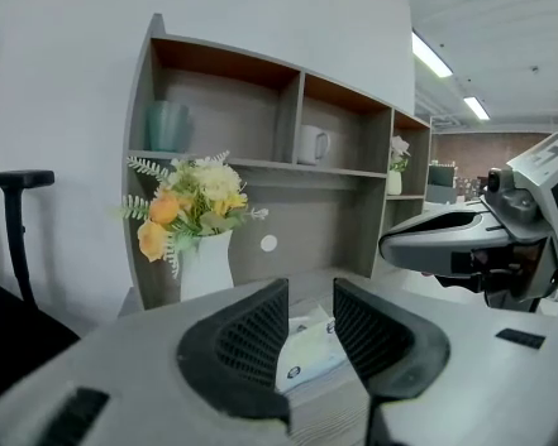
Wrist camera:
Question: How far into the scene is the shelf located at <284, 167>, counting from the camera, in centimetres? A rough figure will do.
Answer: Looks like 37 cm.

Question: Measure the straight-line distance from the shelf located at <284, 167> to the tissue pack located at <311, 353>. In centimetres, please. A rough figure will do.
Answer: Approximately 34 cm.

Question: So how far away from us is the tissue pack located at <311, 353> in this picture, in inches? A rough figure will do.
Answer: Approximately 11 in.

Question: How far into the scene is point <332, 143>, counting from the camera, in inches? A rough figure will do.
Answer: It's roughly 21 in from the lens.

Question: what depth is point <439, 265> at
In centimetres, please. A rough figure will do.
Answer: Depth: 12 cm.

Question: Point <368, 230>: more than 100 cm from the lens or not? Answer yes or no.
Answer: no

